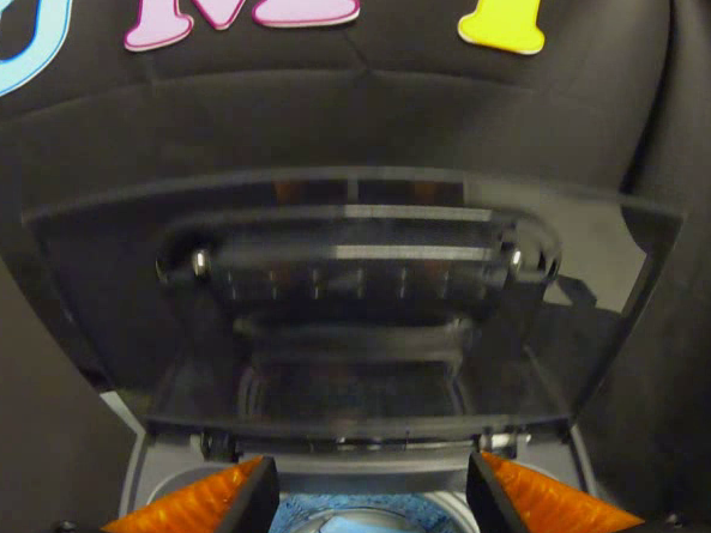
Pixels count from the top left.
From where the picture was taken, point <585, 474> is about 0.24 m away.
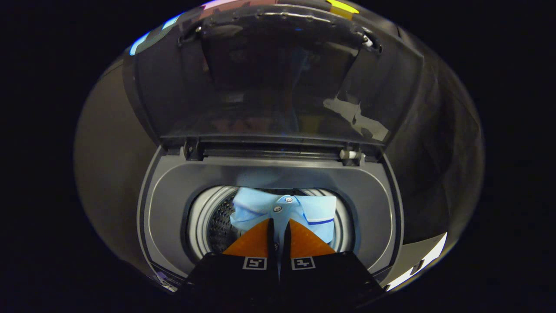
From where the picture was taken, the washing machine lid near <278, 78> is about 0.15 m away.
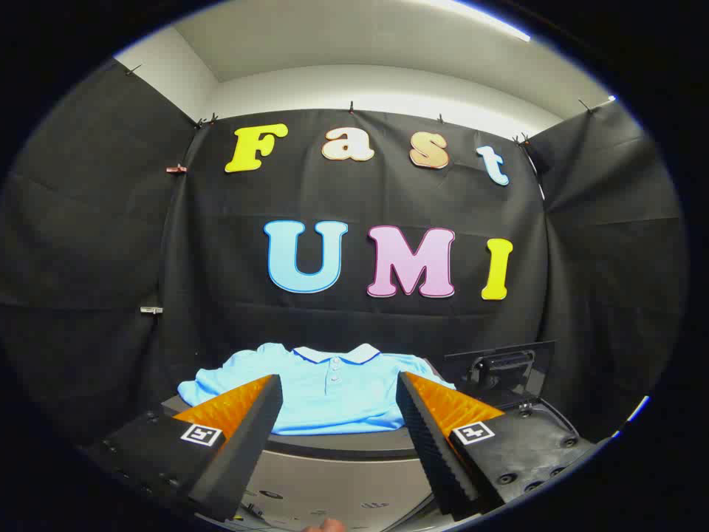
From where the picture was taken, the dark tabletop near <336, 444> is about 0.18 m away.
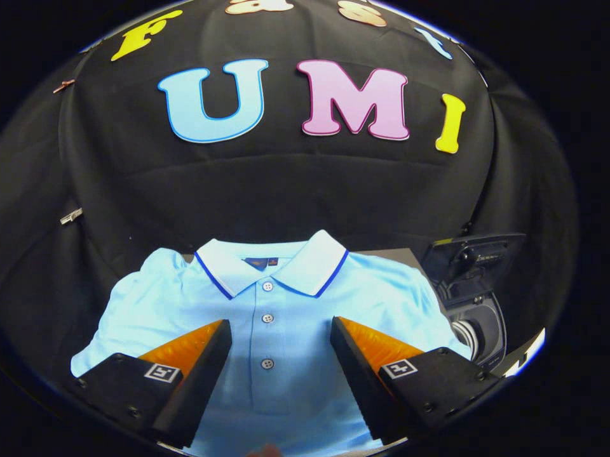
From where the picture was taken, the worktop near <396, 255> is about 0.27 m away.
